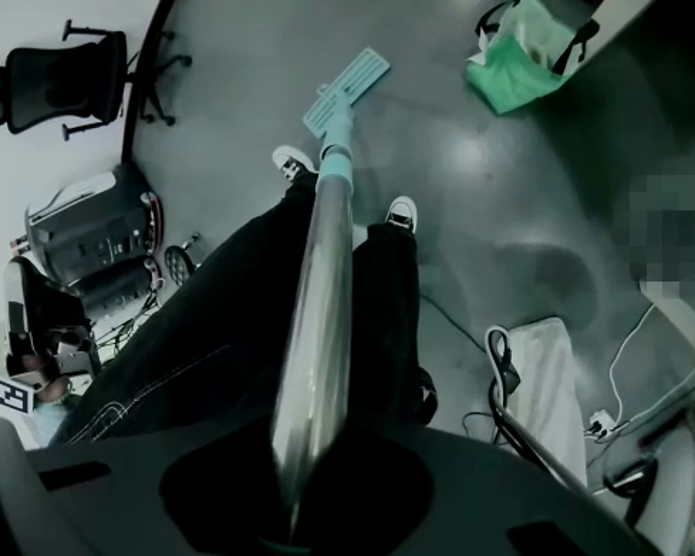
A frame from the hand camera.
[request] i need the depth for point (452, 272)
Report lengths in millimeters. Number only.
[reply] 771
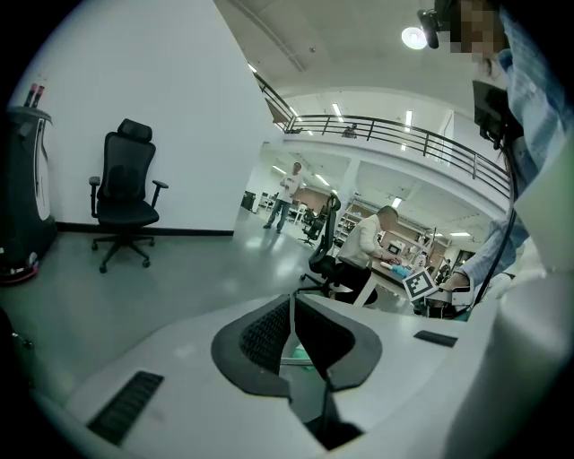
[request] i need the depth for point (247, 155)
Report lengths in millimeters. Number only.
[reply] 1845
